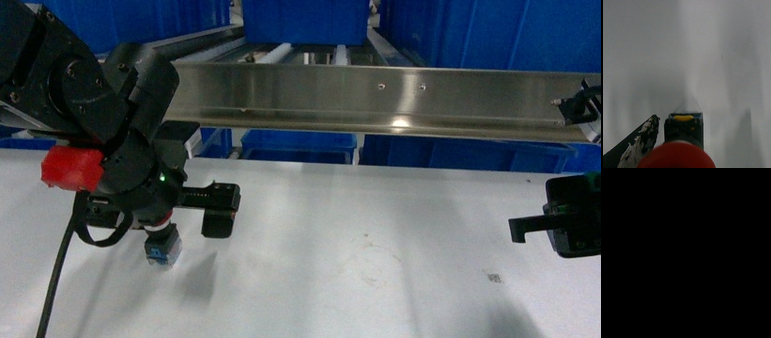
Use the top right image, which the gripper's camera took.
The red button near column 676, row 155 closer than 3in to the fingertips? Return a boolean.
true

